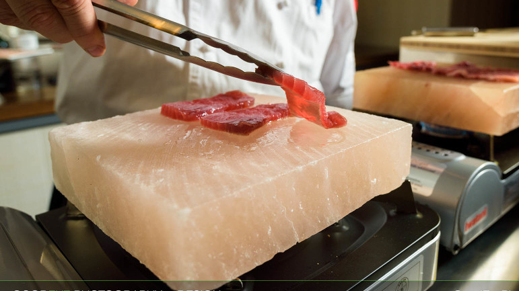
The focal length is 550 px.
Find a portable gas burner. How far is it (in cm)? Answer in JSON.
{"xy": [480, 173], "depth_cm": 60.0}
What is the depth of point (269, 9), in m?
0.85
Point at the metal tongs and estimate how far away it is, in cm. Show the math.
Location: (184, 35)
Endpoints: (91, 0), (277, 83)
Apparent size = √((277 - 91)² + (83 - 0)²) = 204 px
Actual size ≈ 18.4 cm
Distance from the camera = focal length · actual size / apparent size = 550 · 18.4 / 204 = 49.6 cm
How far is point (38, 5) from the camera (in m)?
0.50
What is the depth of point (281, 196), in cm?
40.9
